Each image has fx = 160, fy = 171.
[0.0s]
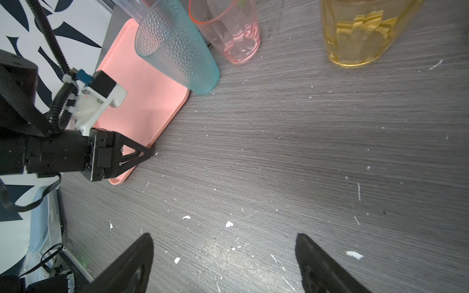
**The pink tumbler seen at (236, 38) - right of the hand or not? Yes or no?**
Yes.

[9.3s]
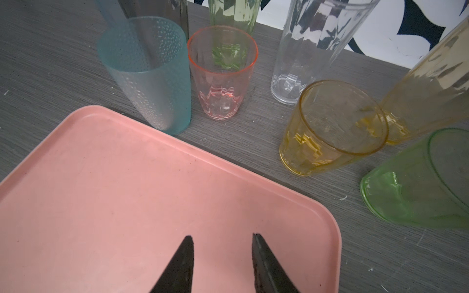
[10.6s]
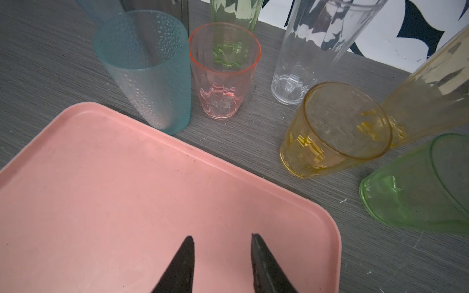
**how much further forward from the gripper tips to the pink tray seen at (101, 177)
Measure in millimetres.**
That'd be 105 millimeters.

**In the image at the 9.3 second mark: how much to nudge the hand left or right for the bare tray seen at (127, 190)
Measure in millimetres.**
For the bare tray seen at (127, 190): 118 millimeters to the left.

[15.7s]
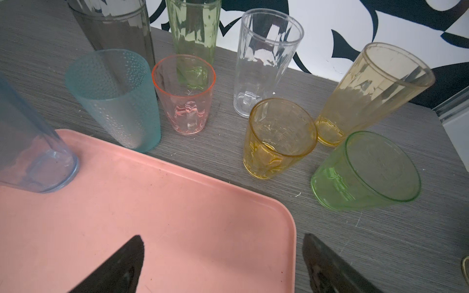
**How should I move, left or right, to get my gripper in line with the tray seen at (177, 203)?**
I'm going with left.

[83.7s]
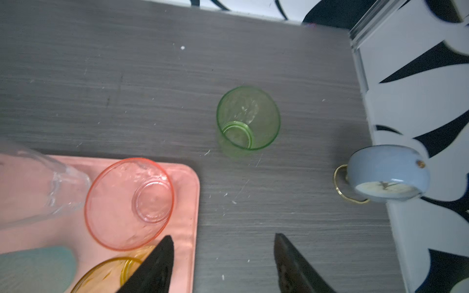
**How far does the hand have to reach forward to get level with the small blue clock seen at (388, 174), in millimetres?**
Roughly 117 millimeters ahead of the tips.

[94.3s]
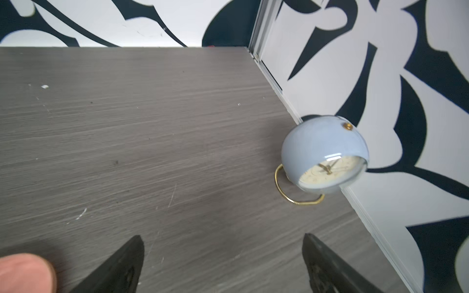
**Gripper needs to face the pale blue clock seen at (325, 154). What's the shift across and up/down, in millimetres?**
104 millimeters to the right and 7 millimeters up to line up with the pale blue clock seen at (325, 154).

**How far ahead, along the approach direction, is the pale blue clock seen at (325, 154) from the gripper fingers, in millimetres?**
About 83 millimeters along the axis.

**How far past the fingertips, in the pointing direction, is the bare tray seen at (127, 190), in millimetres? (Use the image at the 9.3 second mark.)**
99 millimeters ahead.

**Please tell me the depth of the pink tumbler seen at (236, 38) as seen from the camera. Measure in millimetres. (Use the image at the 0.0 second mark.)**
223 millimeters or so.

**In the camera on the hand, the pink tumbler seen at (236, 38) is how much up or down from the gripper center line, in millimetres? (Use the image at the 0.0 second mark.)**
It's 111 millimeters up.

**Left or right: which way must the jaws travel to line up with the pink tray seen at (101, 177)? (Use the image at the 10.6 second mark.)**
Pretty sure it's left.

